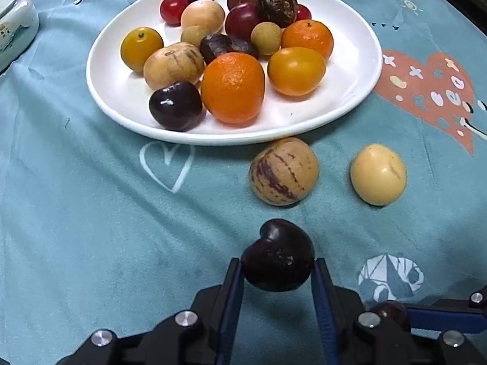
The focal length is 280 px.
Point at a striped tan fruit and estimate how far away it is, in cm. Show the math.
Location: (285, 172)
Edges: (255, 193), (314, 153)
Apparent size = sqrt((314 - 255)**2 + (193 - 153)**2) = 71 px
True size ~ 3.9 cm
Distance from the camera = focal length * true size / apparent size = 280 * 3.9 / 71 = 15.4 cm
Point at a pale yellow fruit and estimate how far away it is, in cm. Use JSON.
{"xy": [377, 168], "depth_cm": 16.1}
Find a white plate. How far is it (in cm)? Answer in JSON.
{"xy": [120, 93], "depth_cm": 18.8}
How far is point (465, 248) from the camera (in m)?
0.174
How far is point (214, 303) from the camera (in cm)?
8.7
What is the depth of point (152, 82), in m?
0.178
